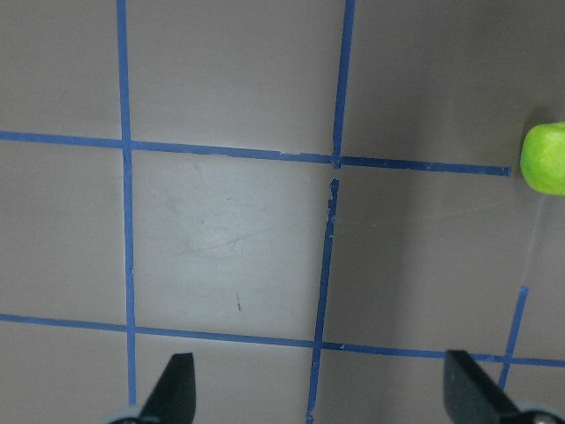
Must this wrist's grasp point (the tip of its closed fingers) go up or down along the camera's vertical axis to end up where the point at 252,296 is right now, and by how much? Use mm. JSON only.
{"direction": "down", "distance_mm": 45}

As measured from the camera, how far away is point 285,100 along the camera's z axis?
0.445 meters

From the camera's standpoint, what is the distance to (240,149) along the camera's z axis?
46.0 centimetres

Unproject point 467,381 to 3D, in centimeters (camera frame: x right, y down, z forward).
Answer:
(5.6, 5.1, 12.5)

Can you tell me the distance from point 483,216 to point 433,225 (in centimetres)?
5.7

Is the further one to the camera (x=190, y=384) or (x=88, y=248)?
(x=88, y=248)

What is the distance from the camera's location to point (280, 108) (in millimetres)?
447

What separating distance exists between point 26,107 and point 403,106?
0.419 metres

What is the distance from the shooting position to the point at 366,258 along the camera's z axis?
487mm

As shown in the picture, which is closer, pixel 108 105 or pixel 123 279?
pixel 108 105

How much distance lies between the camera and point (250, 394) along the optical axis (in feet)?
1.779

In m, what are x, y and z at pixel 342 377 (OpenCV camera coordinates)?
(0.075, 0.212, 0.529)

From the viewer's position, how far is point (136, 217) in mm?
486

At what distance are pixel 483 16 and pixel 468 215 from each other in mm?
210

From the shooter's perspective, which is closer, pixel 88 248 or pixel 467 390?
pixel 467 390

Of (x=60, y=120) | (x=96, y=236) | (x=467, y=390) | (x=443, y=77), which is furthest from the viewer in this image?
(x=96, y=236)

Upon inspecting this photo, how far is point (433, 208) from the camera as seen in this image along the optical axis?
18.41 inches

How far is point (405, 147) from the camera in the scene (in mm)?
452

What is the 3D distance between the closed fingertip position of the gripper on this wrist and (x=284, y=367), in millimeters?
395

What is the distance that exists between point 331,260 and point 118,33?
344 millimetres

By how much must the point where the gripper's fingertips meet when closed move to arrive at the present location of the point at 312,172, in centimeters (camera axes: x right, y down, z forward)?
(1.9, -10.4, 30.3)

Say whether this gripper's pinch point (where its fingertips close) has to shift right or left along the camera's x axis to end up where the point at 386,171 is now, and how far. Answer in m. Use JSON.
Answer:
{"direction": "right", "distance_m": 0.101}

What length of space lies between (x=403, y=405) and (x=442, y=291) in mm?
167

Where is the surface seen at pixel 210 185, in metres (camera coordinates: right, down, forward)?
(-0.086, -0.032, 0.472)

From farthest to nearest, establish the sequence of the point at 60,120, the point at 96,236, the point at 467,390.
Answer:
1. the point at 96,236
2. the point at 60,120
3. the point at 467,390

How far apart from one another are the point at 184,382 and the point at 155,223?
378mm

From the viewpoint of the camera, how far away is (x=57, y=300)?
0.519m
